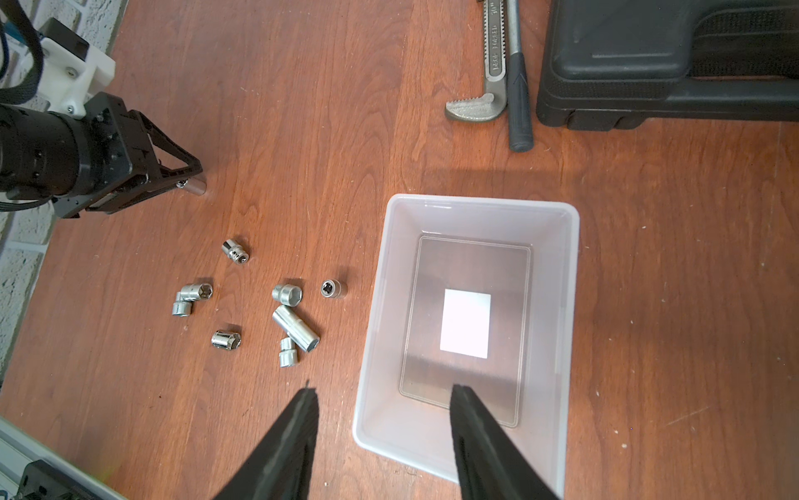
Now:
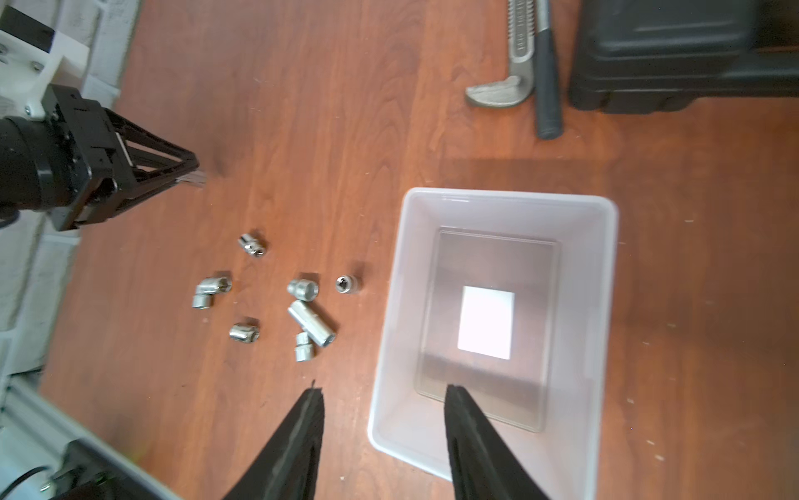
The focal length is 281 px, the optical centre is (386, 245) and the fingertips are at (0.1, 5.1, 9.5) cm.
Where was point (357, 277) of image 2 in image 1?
[342, 282]
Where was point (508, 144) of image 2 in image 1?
[484, 155]
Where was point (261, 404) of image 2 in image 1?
[243, 412]
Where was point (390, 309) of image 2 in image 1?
[374, 313]
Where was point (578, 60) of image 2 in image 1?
[545, 81]
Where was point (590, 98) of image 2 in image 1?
[556, 115]
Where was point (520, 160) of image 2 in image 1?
[496, 171]
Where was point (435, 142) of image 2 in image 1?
[417, 152]
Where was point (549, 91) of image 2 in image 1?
[521, 108]
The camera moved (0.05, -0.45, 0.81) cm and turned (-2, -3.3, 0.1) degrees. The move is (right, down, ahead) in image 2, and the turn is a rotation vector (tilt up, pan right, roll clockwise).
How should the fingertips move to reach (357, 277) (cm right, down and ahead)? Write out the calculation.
Same point in image 1: (342, 282)
Lens distortion: small
With the camera's turn undone = (342, 282) rotated by (2, 3.3, -0.1) degrees = (359, 272)
Shift in y = 272 − 277 = -5 px, too small to triangulate
Estimated depth ≈ 26.1 cm
Right of the camera ≈ -2.7 cm
Down from the camera ≈ 2.8 cm
From the fingertips = (right, down, depth) − fingertips = (-2.7, 2.8, 26.1) − (0.1, 5.1, 9.5) = (-2.8, -2.3, 16.6) cm
If I closed now, would that point be between the fingertips? no
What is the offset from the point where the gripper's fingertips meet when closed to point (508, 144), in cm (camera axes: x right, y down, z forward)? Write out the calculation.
Same point in image 1: (484, 155)
Lens distortion: small
With the camera's turn undone = (484, 155) rotated by (2, 3.3, -0.1) degrees = (504, 142)
Shift in x = 504 − 508 = -4 px, too small to triangulate
Estimated depth ≈ 23.2 cm
Right of the camera ≈ 10.1 cm
Down from the camera ≈ -7.8 cm
From the fingertips = (right, down, depth) − fingertips = (10.1, -7.8, 23.2) − (0.1, 5.1, 9.5) = (10.0, -12.9, 13.7) cm
If I closed now, would that point be between the fingertips? no
